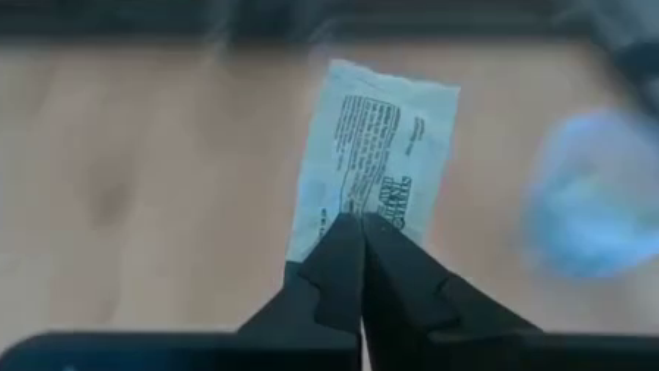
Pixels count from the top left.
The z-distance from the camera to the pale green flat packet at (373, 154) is 12.2cm.
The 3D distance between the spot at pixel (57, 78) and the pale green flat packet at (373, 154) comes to 40.5cm.
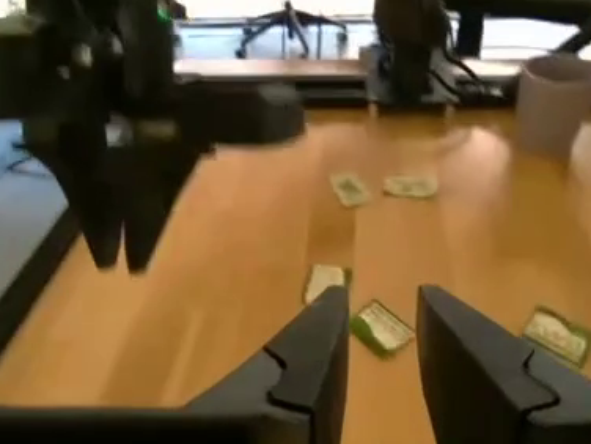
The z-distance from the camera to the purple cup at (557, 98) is 55.4cm.
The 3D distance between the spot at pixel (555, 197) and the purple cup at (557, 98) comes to 11.5cm.
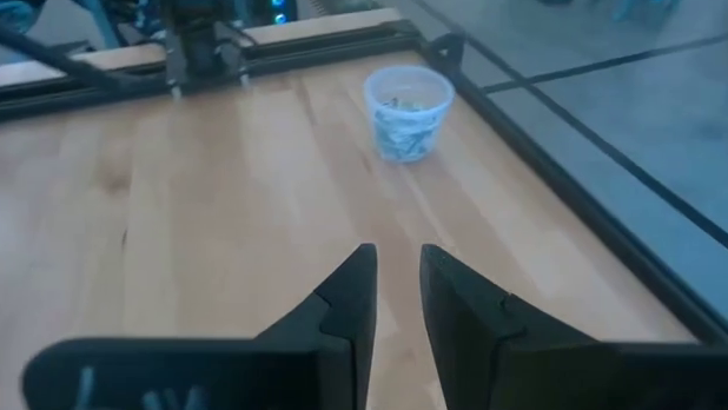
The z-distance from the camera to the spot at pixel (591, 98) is 209.5cm.
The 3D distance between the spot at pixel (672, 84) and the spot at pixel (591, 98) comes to 54.6cm.
